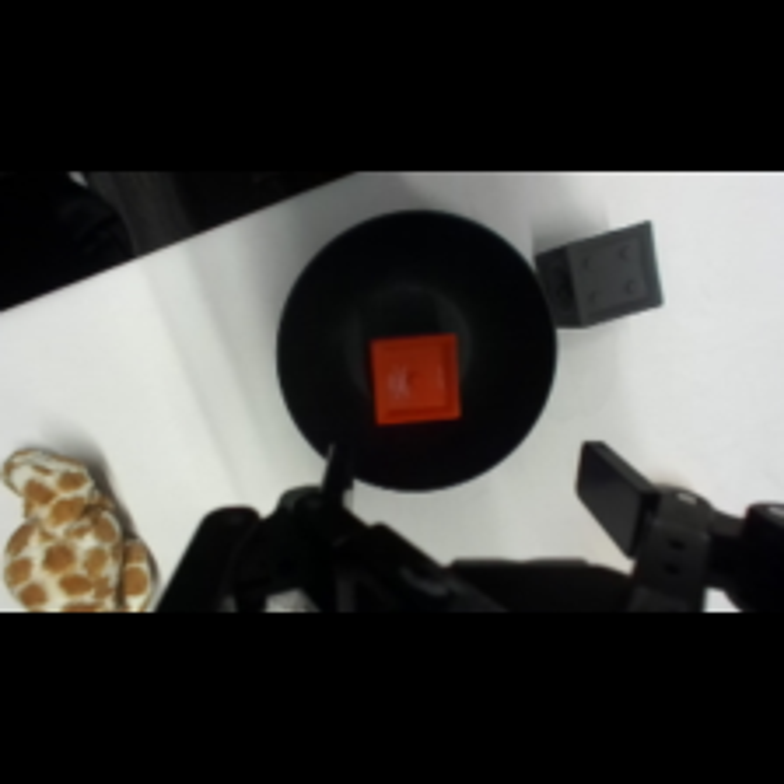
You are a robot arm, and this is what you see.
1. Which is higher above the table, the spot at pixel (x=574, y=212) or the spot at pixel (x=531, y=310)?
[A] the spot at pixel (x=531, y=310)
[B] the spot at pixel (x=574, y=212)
A
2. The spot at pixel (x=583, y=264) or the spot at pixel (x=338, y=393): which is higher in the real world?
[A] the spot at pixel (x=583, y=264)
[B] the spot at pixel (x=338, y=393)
A
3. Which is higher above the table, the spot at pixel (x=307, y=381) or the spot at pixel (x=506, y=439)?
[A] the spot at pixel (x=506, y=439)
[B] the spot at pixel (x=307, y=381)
A
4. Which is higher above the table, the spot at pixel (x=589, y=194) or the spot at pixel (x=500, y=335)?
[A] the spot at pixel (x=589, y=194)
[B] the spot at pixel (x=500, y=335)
B
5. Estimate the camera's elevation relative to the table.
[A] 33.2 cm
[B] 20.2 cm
A
